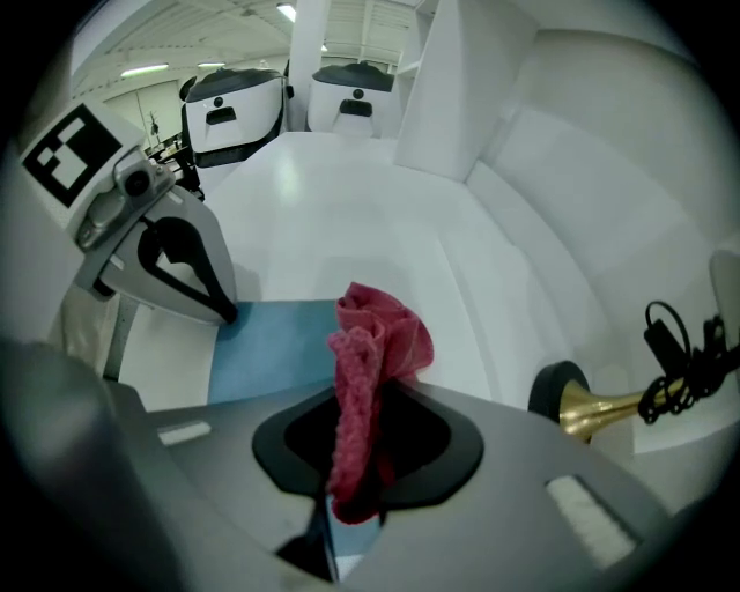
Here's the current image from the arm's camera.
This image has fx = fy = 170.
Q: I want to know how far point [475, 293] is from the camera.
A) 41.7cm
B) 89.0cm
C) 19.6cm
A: C)
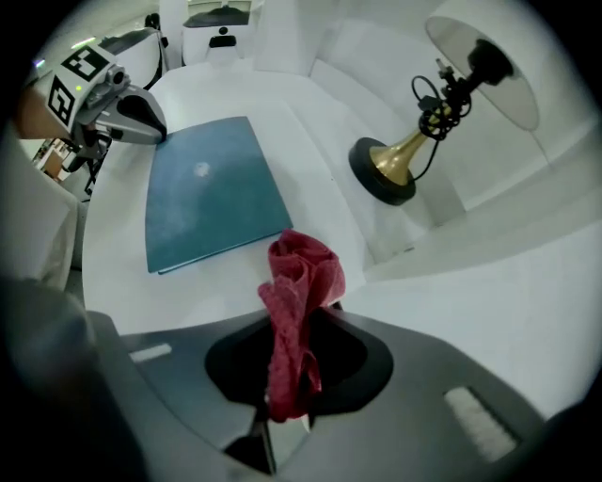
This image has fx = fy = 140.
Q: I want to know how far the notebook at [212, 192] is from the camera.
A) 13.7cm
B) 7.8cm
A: A)
